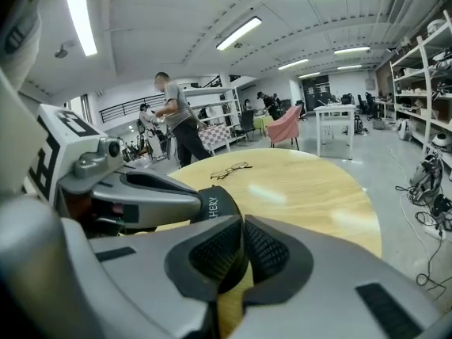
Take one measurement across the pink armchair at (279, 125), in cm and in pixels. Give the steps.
Real size ~ 55.2 cm
Endpoints: (268, 125), (298, 127)
Size in pixels = sqrt((298 - 268)**2 + (127 - 125)**2) = 30 px
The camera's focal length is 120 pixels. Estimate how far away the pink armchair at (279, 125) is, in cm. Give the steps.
Depth = focal length * real size / size in pixels = 120 * 55.2 / 30 = 220.8 cm
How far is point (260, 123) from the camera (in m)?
3.821
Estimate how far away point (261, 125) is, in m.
3.804
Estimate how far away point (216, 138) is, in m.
2.305
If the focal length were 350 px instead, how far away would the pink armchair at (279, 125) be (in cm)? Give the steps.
Depth = focal length * real size / size in pixels = 350 * 55.2 / 30 = 644.0 cm
